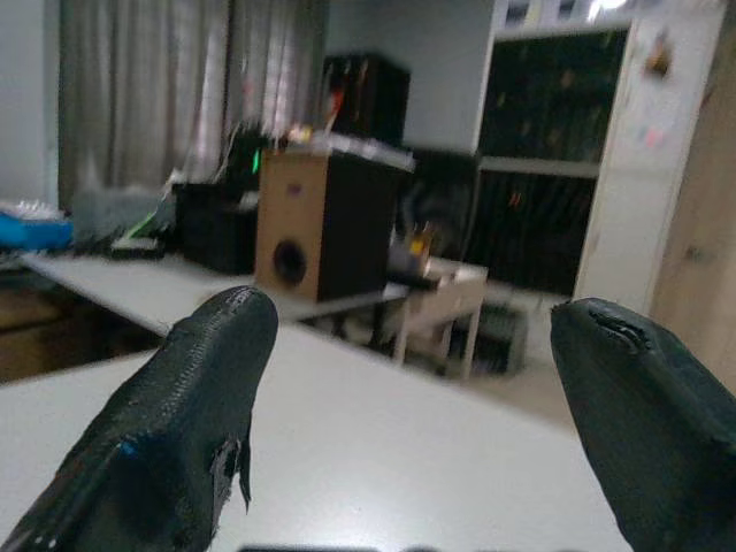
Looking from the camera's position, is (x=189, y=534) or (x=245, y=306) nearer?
(x=189, y=534)

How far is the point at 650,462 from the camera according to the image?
0.227ft

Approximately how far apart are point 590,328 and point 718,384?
0.073 ft

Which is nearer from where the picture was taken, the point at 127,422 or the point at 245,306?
the point at 127,422

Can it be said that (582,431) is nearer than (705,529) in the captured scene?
No

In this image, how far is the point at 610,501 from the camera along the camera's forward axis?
3.18 inches

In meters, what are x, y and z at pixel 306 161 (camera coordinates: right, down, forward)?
(-0.138, -0.256, 1.022)

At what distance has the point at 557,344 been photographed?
99mm

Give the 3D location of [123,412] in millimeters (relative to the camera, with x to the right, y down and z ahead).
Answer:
(-31, 17, 60)

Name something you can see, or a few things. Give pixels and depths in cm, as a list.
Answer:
- brown speaker (316, 225): 101.9 cm

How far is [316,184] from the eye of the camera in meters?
1.01

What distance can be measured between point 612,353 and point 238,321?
65 millimetres

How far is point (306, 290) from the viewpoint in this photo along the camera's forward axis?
1055mm

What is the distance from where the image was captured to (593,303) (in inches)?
3.58

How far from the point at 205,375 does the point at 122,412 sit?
0.038 feet

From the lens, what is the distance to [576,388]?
89 millimetres

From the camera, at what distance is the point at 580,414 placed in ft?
0.29

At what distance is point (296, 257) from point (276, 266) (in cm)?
6.8
